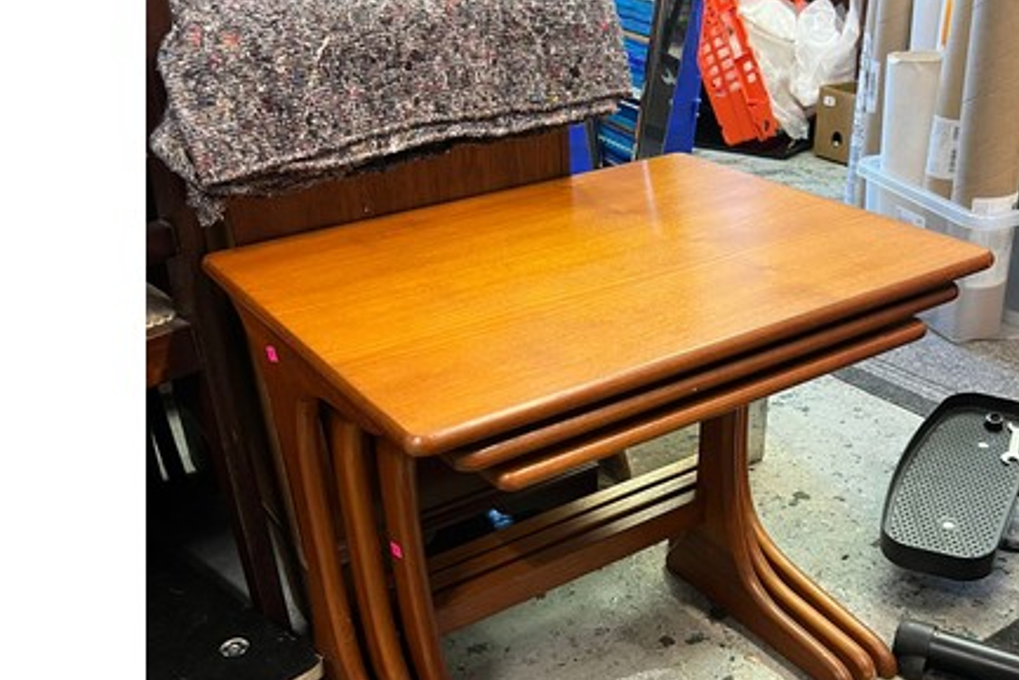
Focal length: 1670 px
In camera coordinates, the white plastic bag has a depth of 3.23 m.
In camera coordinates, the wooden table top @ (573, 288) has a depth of 1.29 m.
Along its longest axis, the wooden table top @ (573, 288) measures 0.57 m.
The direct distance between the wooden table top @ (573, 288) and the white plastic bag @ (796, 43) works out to 2.11 m.
